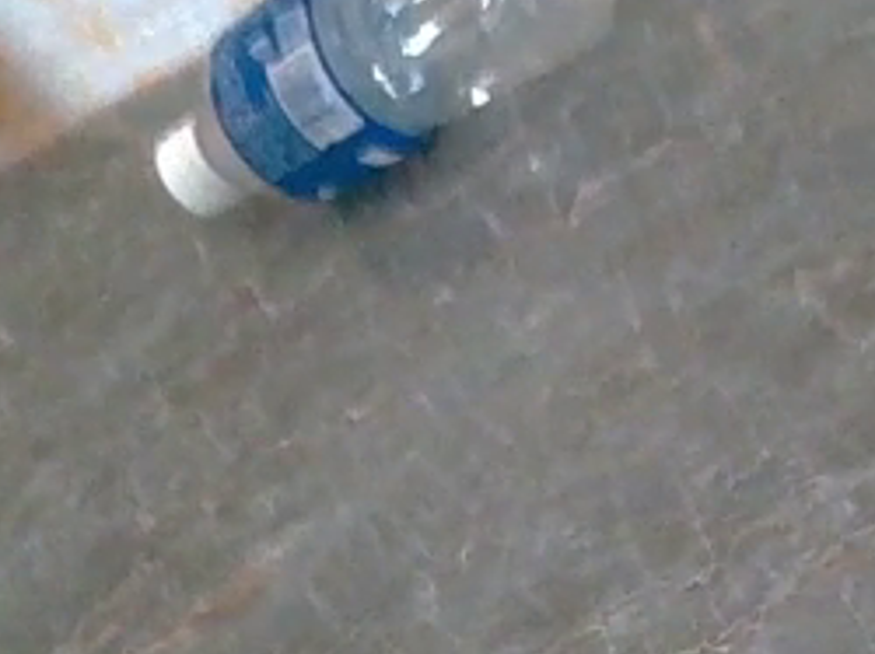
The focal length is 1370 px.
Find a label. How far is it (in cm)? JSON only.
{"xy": [302, 134], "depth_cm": 41.7}
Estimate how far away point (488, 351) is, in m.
0.398
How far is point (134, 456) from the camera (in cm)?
45.8
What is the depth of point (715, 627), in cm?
32.2
